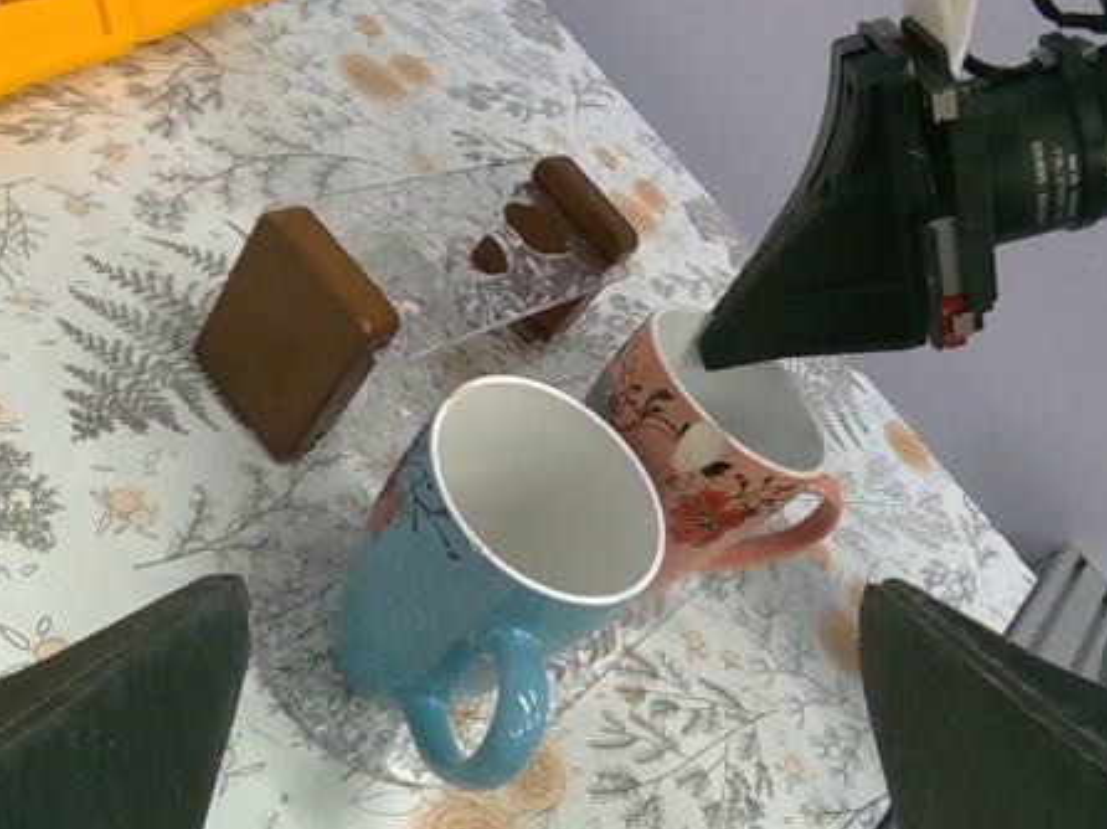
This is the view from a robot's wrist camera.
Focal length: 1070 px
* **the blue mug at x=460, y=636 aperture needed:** 7.1 centimetres
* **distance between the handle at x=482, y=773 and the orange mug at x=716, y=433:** 13.5 centimetres
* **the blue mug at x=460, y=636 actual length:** 11.3 centimetres
